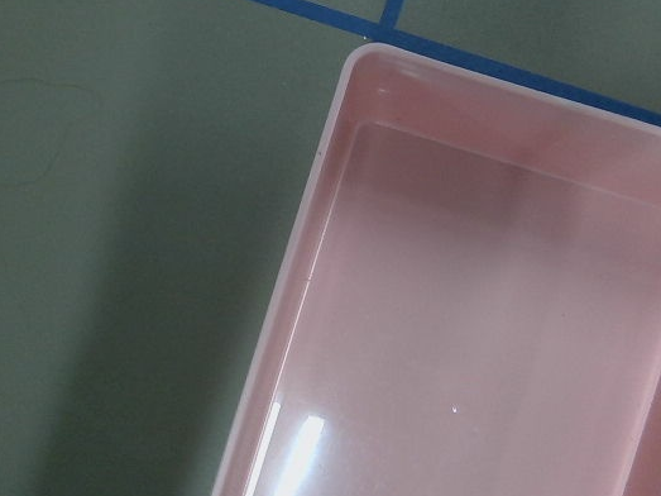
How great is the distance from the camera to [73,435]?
361 millimetres

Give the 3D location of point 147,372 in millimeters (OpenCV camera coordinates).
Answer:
(-114, 77, 360)

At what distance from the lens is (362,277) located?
0.358 m

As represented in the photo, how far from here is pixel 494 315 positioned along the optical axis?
35.7cm

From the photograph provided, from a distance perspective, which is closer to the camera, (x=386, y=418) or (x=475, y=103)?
(x=475, y=103)

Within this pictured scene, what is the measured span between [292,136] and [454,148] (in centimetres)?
9.9

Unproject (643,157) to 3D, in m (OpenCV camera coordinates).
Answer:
(0.153, -0.044, 0.288)

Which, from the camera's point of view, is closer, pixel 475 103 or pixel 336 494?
pixel 475 103

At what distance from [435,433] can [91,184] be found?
261 millimetres

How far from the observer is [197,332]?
14.17 inches

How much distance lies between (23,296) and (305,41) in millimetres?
236

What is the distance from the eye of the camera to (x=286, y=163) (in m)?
0.359

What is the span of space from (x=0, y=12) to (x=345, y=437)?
0.340 m

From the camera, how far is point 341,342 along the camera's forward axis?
1.174 ft

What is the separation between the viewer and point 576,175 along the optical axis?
34.5 cm

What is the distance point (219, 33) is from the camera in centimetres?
36.0

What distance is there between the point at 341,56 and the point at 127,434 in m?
0.269

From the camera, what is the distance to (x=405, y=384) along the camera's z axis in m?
0.357

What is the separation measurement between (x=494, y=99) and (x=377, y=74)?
0.183 ft

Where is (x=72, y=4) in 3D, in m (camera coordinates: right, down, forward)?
(-0.161, -0.152, 0.361)
